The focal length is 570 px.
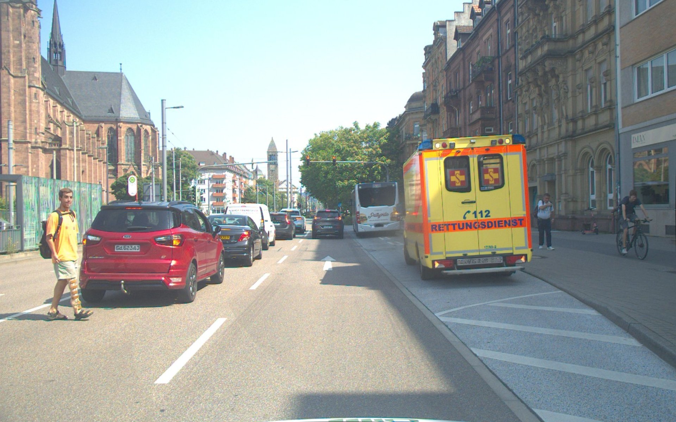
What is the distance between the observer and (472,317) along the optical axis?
26.0ft

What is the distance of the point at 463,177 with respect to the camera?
437 inches

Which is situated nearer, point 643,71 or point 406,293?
point 406,293

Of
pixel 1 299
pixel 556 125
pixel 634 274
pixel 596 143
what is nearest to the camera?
pixel 1 299

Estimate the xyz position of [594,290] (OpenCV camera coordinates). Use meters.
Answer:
(4.05, 1.27, 9.17)

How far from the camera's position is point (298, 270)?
14.7 meters

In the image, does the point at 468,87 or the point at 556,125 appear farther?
the point at 468,87

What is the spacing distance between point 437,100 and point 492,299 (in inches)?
2358

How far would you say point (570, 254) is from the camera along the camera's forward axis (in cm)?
1609

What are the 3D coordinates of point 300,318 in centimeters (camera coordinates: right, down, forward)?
(-60, 149, 800)

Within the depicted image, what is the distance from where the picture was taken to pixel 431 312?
28.0 feet

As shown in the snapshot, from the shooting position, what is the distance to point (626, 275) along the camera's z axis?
11213 millimetres

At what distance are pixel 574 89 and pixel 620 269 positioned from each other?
20.2 m

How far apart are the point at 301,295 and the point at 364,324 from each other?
111 inches

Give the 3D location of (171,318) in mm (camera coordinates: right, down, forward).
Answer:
(-2420, 1483, 7999)

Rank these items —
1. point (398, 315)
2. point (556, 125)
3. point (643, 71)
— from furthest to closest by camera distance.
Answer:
1. point (556, 125)
2. point (643, 71)
3. point (398, 315)

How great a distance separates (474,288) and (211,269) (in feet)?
16.2

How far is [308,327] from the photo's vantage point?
7367 mm

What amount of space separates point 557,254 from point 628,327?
10.1 metres

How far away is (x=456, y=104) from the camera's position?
54.5 m

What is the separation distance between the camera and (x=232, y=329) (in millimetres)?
7170

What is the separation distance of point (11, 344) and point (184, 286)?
274 cm

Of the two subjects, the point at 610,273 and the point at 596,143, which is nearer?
the point at 610,273
